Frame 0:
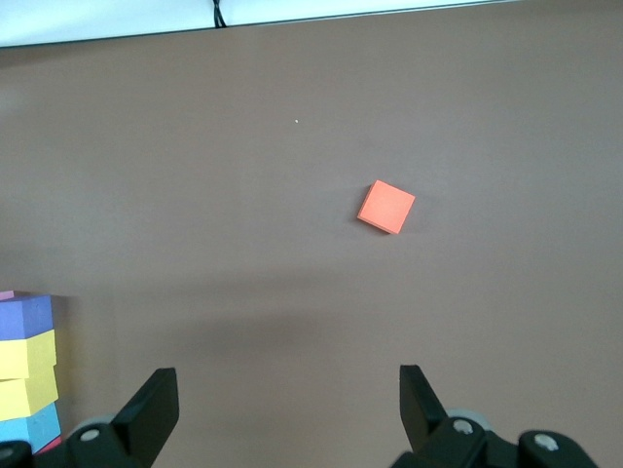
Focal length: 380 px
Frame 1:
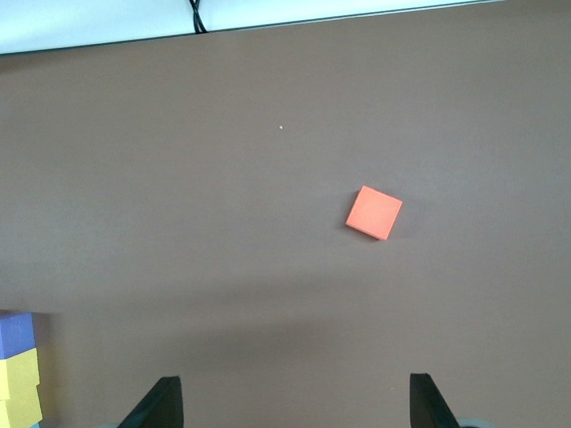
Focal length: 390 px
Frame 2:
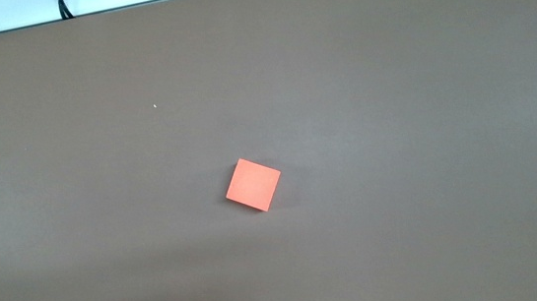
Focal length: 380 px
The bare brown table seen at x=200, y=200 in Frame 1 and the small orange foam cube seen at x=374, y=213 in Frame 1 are 28 centimeters apart.
